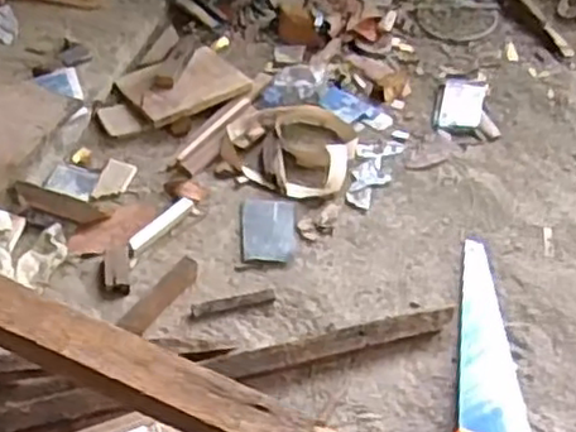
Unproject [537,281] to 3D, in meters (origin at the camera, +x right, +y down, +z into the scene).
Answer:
(0.329, 0.086, 1.083)

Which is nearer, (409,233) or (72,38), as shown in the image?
(409,233)

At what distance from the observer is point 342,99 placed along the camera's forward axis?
4.187 ft

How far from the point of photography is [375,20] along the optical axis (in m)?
1.410

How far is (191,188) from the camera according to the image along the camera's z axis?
1.153 metres

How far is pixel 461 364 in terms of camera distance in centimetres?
100.2

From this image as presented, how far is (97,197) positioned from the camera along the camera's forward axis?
1.126 m

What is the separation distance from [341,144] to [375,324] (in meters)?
0.303

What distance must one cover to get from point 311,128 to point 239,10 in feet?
1.005

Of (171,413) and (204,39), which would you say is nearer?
(171,413)

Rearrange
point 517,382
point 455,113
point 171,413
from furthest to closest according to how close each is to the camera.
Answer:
point 455,113 > point 517,382 > point 171,413

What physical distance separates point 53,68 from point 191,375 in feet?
3.053

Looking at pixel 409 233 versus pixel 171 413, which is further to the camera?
pixel 409 233

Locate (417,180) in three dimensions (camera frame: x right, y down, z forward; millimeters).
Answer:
(189, -53, 1193)

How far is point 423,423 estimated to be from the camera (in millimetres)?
934

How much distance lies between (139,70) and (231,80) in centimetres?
15.0

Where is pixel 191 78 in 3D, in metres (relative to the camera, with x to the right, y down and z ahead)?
(-0.152, -0.216, 1.275)

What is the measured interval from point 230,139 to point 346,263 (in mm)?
271

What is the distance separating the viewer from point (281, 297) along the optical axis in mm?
1037

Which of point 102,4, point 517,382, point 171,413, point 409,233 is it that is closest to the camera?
point 171,413

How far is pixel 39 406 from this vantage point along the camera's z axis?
893 millimetres

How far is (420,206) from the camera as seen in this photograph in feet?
3.801

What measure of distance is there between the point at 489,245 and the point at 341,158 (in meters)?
0.236
